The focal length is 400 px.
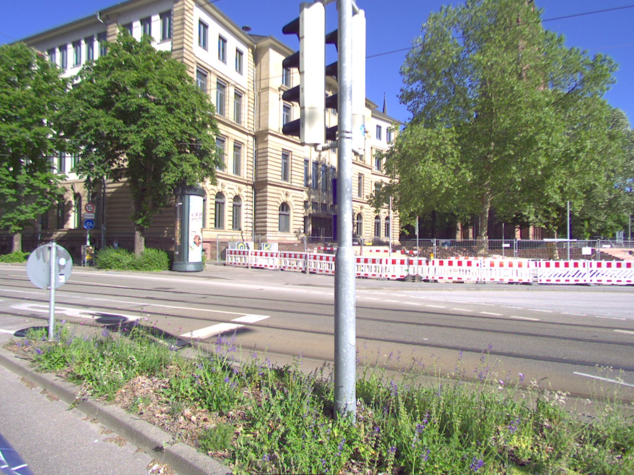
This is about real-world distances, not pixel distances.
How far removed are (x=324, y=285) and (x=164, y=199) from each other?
41.9 ft

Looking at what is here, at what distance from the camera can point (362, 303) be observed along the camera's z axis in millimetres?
10334

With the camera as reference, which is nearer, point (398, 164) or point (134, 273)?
point (134, 273)

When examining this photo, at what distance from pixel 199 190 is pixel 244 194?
1428 centimetres

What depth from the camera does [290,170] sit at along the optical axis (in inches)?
1504

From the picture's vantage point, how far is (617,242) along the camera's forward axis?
3196 inches

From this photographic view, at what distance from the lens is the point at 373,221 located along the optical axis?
2174 inches

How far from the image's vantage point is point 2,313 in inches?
316

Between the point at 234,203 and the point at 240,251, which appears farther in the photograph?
the point at 234,203

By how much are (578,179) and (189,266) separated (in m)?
27.1

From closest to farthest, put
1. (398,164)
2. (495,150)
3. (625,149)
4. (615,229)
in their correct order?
1. (495,150)
2. (398,164)
3. (625,149)
4. (615,229)

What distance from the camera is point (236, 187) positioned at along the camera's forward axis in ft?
111

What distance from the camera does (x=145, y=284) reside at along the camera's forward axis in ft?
48.4

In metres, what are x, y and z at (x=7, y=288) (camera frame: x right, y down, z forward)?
(-10.05, 1.61, 12.44)

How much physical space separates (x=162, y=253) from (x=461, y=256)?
30430mm

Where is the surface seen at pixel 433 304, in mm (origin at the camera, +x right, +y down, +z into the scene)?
(3073, 1729, 10659)

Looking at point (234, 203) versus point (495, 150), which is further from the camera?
point (234, 203)

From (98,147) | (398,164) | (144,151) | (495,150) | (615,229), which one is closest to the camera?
(98,147)

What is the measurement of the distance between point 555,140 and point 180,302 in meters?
25.8

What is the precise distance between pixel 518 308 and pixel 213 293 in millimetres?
8396

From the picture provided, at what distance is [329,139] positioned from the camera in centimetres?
299

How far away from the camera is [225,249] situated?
29.9 meters

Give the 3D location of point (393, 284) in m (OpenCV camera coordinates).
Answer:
(3.08, 1.87, 16.21)
